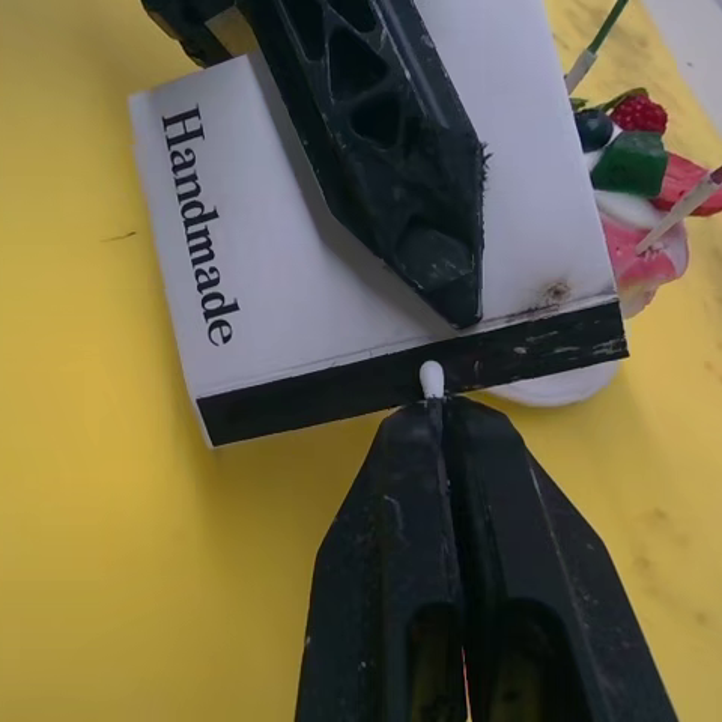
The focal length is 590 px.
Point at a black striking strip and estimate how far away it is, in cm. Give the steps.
Location: (576, 339)
Edges: (205, 423), (621, 329)
Apparent span = sqrt((621 - 205)**2 + (423 - 329)**2) = 426 px
Actual span ~ 8.4 cm
Depth = focal length * actual span / apparent span = 590 * 8.4 / 426 = 11.6 cm
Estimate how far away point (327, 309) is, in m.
0.12
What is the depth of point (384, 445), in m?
0.08
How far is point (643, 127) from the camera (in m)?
0.20
